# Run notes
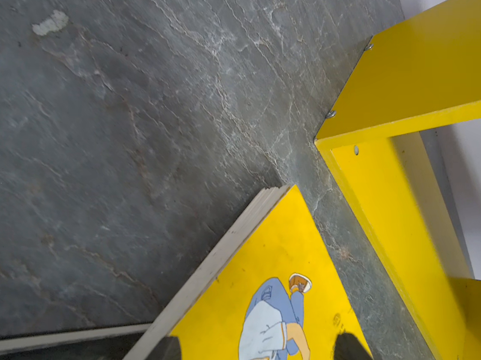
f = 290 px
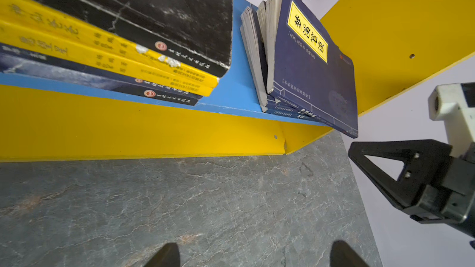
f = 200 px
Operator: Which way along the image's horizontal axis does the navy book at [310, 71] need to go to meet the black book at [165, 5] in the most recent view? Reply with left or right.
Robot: left
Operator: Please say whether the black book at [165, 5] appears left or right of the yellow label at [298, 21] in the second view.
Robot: left
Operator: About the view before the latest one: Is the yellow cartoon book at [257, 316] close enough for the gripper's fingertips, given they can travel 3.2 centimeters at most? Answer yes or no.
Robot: no
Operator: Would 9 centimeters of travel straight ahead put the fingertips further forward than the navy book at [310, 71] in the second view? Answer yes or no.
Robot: no
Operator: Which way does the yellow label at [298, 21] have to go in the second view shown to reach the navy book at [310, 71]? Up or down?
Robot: down
